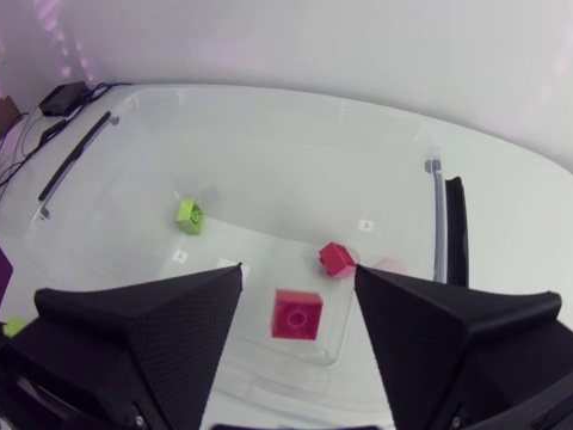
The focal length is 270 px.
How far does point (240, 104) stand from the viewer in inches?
7.96

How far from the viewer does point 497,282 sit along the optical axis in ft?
0.847

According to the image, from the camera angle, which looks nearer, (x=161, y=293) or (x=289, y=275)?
(x=161, y=293)

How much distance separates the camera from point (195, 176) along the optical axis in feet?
0.941

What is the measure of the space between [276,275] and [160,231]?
150mm

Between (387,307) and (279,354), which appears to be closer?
(387,307)

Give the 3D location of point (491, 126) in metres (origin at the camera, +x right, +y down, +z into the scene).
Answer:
(0.397, -0.170, 0.398)

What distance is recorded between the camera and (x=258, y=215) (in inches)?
12.09

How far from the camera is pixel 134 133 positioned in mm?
235

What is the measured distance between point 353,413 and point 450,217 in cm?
21.1

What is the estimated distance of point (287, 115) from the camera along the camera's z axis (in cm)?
19.7

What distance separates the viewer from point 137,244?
27.3 centimetres

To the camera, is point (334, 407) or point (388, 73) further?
point (388, 73)

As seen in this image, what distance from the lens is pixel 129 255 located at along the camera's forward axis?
26.2 cm

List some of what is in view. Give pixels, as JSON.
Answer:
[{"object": "pink-red brick", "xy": [296, 313]}]

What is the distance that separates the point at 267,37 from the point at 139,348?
0.520m

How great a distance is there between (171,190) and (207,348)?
26.4 centimetres

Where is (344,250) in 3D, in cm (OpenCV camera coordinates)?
(6.1, 3.8, 28.1)
